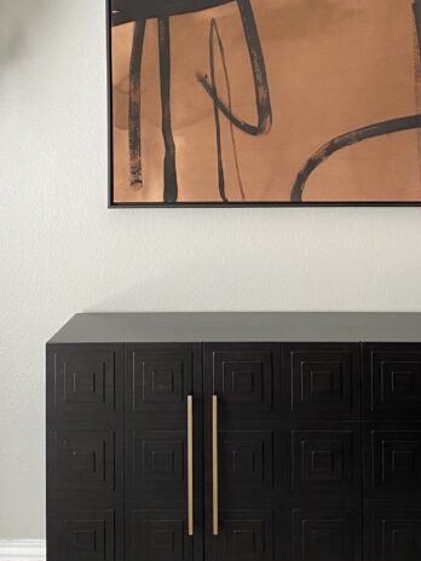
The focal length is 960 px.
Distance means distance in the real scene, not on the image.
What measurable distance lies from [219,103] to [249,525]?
3.71 ft

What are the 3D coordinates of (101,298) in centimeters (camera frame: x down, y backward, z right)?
(5, -284, -32)

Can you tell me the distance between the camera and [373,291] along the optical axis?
2.78m

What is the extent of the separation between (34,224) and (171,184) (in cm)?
42

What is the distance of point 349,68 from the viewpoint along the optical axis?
2.67 m

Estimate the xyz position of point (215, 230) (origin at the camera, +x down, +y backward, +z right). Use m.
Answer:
(-0.15, -2.78, 0.02)

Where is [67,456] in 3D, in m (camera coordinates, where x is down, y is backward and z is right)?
(0.43, -2.45, -0.35)

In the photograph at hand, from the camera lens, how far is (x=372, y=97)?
2.68m

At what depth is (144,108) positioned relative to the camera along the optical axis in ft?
8.91

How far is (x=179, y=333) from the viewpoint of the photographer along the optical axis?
2518mm

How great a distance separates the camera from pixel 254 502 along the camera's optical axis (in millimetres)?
2453

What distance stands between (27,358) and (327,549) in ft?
3.35

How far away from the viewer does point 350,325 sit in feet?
8.53

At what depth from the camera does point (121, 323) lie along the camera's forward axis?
2657 mm

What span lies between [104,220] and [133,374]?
1.87ft

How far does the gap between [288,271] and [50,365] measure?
29.9 inches

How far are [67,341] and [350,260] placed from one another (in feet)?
2.82

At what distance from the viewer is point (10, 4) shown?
2715mm
